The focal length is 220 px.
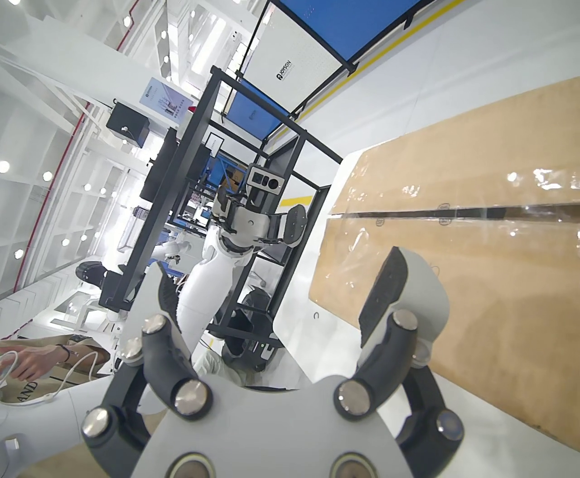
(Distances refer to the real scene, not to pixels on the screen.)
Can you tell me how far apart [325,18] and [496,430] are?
2808 millimetres

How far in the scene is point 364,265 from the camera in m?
0.25

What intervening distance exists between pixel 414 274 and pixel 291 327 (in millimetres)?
564

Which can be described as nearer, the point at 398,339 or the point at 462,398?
the point at 398,339

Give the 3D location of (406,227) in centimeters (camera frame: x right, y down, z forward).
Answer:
(12.2, -1.2, 22.3)

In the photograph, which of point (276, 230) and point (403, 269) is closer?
point (403, 269)

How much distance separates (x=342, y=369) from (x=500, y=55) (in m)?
1.68

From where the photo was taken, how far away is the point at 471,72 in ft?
3.68

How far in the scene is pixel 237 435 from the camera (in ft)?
0.19

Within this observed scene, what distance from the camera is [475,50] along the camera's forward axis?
1.14 m

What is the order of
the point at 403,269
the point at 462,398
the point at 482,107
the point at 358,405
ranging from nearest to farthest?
the point at 358,405 < the point at 403,269 < the point at 482,107 < the point at 462,398

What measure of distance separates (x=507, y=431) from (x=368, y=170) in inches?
13.35

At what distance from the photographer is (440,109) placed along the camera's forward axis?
1.23m

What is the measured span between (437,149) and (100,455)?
30.7 centimetres

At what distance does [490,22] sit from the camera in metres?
1.11

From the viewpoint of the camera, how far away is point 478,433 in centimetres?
23.3

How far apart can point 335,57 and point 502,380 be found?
114.98 inches

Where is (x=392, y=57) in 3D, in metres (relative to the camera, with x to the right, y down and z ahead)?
(0.940, -1.643, 1.839)

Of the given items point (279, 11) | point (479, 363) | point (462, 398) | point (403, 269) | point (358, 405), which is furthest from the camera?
point (279, 11)

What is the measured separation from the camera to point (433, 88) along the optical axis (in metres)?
1.32

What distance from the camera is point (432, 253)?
19.2cm

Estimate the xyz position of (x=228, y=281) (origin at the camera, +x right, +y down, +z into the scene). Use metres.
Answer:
(-0.120, 0.087, 0.448)

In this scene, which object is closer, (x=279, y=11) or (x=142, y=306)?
(x=142, y=306)
